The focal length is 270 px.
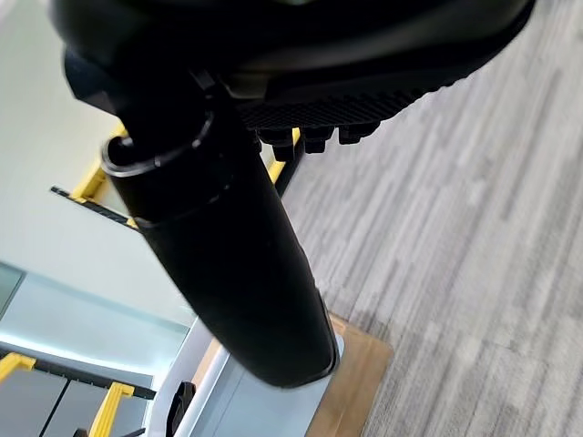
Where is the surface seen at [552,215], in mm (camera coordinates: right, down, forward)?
(555, -27, 585)

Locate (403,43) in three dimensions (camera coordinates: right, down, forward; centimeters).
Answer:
(2.0, -3.3, 5.0)

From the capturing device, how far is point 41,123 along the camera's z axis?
2.036 m

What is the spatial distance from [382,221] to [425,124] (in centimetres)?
47.8

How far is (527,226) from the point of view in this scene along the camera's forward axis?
2.022 feet

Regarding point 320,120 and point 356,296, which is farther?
point 356,296

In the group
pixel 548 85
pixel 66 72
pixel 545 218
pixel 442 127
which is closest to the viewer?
pixel 66 72

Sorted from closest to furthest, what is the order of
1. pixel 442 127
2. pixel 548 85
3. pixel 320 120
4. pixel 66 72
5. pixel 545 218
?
pixel 66 72
pixel 320 120
pixel 545 218
pixel 548 85
pixel 442 127

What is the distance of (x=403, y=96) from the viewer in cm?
6.5

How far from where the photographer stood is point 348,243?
3.916ft

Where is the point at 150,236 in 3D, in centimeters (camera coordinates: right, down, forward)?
(-2.9, 0.2, 5.6)

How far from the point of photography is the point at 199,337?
83.0cm

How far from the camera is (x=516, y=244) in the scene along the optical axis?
0.619 metres

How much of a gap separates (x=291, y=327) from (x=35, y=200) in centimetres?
281.0

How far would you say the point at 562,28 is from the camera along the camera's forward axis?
797 mm

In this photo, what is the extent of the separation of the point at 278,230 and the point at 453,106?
127.6 centimetres

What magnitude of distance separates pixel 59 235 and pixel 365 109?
109.86 inches

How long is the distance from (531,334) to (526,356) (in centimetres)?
4.2

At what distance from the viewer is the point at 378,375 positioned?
2.304 ft

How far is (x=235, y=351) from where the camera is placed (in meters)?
0.072

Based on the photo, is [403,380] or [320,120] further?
[403,380]

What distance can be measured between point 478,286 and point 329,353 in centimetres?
70.2

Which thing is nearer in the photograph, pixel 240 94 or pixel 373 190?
pixel 240 94
